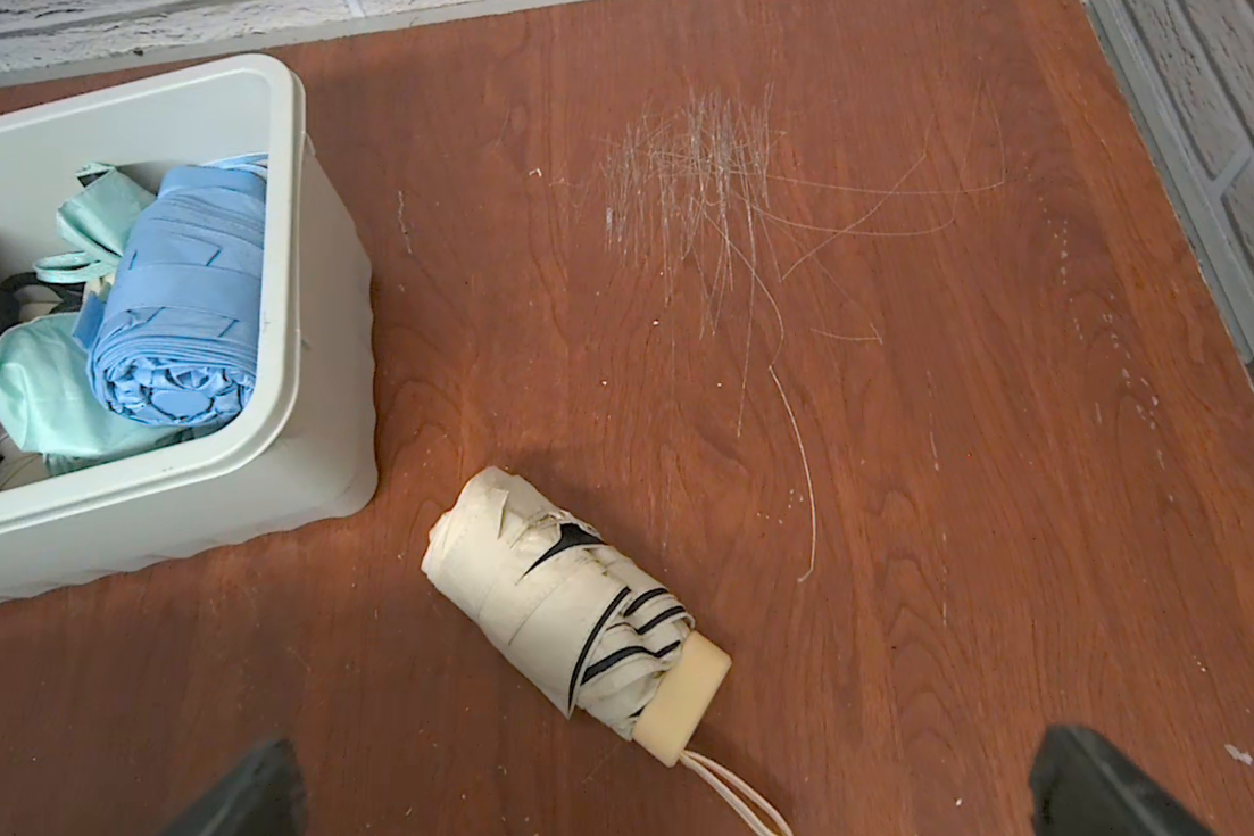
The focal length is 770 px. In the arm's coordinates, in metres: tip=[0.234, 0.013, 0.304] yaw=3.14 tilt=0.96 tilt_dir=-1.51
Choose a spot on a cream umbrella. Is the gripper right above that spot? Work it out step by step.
Cream umbrella: at (570, 606)
Spot straight below the gripper: (749, 792)
Offset right in the picture: about -0.079 m
Offset up in the picture: about 0.070 m
Picture right, in the arm's axes = (cos(yaw), sin(yaw)) = (cos(3.14), sin(3.14)) = (-1.000, 0.002)
Picture up, in the arm's axes = (-sin(yaw), cos(yaw)) = (-0.002, -1.000)
Move = offset right * picture right + offset up * picture up = -0.079 * (-1.000, 0.002) + 0.070 * (-0.002, -1.000) = (0.079, -0.070) m
Goal = tip + move = (0.234, 0.013) + (0.079, -0.070) = (0.313, -0.057) m
Length of the move = sqrt(0.079^2 + (-0.070)^2) = 0.106 m
Lined up (within 0.02 m)? 0.106 >= 0.02, so no
